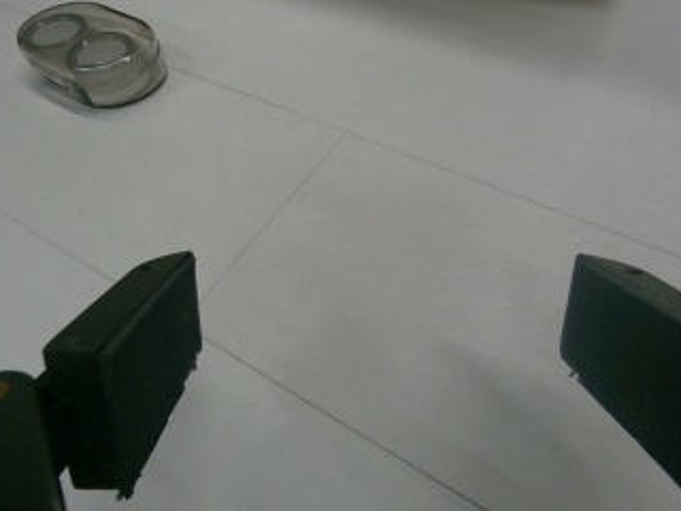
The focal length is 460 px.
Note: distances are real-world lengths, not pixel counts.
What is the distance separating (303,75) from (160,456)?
0.505 ft

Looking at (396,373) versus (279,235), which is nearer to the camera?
(396,373)

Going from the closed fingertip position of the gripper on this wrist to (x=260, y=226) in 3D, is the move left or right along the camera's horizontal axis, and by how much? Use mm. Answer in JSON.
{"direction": "left", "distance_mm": 34}

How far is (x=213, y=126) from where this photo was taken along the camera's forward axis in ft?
0.59

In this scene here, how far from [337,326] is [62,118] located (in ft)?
0.48

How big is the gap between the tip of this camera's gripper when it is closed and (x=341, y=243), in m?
0.04

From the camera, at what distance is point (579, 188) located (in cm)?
15.7

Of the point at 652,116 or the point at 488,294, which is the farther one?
the point at 652,116

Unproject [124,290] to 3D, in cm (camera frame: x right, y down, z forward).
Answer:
(-3.6, 0.6, 7.6)

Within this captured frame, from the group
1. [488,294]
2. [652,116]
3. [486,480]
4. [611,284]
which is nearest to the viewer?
[611,284]

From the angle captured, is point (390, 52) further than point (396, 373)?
Yes

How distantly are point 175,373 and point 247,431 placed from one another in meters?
0.04

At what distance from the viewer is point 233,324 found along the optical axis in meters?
0.13

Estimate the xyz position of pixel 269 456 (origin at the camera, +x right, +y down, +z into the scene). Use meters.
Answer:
(-0.017, 0.048, 0.111)

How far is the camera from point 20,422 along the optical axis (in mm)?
54

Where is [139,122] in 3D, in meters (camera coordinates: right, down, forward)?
(-0.080, -0.053, 0.182)

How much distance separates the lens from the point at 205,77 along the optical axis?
0.648 feet

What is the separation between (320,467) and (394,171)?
0.325 ft

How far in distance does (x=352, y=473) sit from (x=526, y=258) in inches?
3.18

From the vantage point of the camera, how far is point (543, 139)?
17.1cm

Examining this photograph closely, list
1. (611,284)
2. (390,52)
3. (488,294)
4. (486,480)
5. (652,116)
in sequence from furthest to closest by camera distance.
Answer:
1. (390,52)
2. (652,116)
3. (488,294)
4. (486,480)
5. (611,284)

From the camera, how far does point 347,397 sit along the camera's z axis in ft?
0.39

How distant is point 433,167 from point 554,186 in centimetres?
4.1

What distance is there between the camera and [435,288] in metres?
0.14

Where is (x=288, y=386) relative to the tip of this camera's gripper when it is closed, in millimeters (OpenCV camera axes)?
(-22, 28, 8)

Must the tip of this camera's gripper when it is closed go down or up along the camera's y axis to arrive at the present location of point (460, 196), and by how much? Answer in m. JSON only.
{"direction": "up", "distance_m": 0.026}

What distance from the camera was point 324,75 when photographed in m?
0.20
